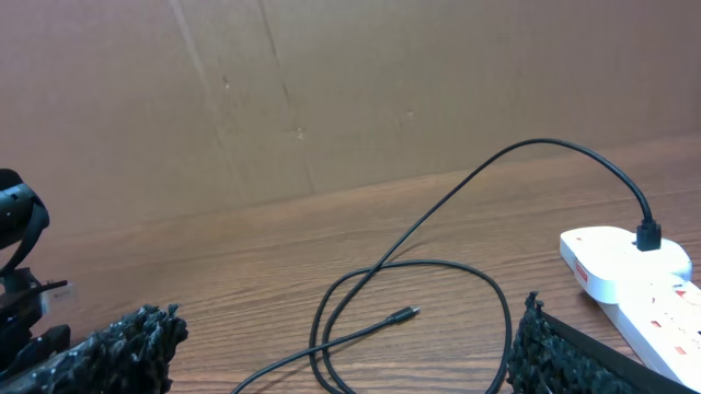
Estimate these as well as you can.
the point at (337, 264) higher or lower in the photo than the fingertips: Higher.
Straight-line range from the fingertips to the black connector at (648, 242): 27.8cm.
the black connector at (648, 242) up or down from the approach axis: Down.
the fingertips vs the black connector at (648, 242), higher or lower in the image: Lower.
